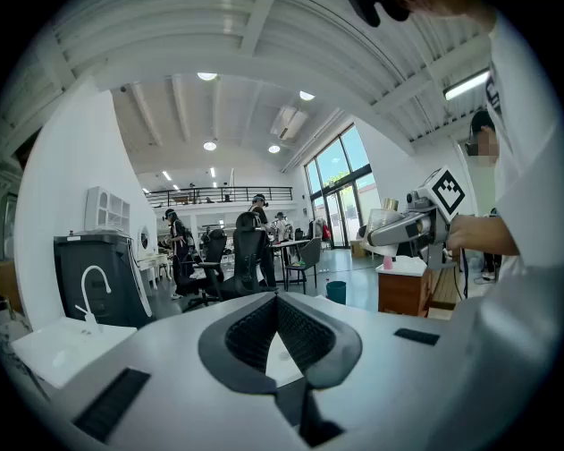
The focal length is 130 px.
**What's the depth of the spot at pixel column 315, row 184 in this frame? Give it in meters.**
~5.6 metres

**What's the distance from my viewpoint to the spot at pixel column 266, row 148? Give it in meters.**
~6.0 metres

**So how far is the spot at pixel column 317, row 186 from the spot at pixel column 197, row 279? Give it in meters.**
~5.4 metres

